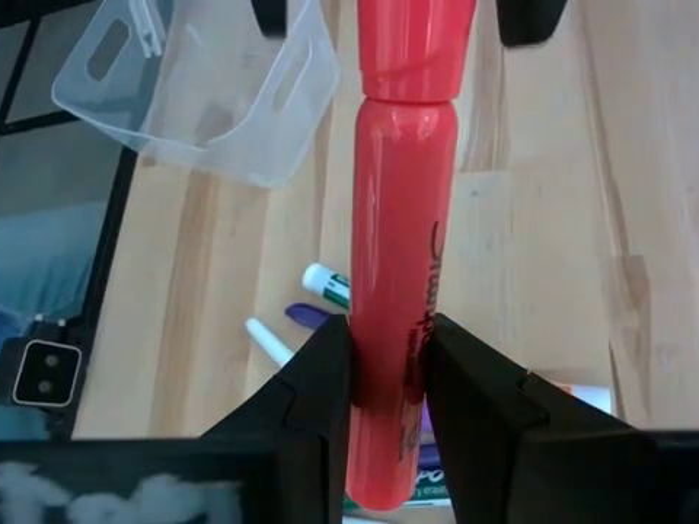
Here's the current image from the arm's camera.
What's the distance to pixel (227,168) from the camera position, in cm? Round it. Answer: 34 centimetres
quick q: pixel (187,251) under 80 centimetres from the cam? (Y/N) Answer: Y
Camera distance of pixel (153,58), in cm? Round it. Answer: 46 centimetres
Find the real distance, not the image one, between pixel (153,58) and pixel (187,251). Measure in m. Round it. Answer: 0.22 metres
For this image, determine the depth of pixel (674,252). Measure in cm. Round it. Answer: 26 centimetres
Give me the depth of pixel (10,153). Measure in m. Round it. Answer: 1.90 metres
